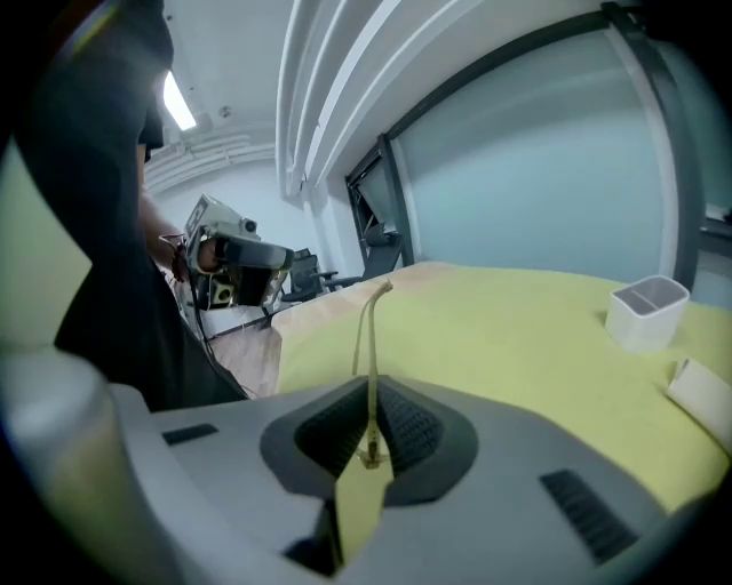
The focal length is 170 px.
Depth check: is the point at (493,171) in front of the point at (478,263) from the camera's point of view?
Yes.
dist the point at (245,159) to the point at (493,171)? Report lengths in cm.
About 318.7 centimeters, straight-line.
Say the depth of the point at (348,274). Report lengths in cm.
About 218.2 centimeters.
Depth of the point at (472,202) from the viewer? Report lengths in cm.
Approximately 86.9 centimeters.
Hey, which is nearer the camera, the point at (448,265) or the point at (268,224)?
The point at (448,265) is closest.
